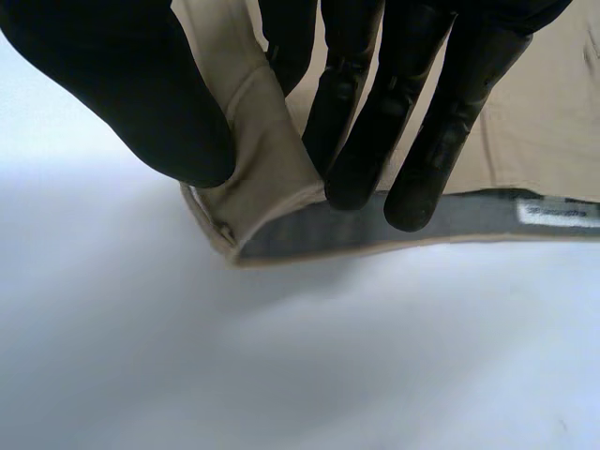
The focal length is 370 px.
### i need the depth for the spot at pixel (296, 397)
0.177m from the camera.

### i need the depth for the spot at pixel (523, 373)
0.203m from the camera.

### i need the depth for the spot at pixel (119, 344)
0.171m from the camera.

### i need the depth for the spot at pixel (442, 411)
0.188m from the camera.

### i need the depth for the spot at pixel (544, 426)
0.197m from the camera.

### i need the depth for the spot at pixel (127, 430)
0.162m from the camera.

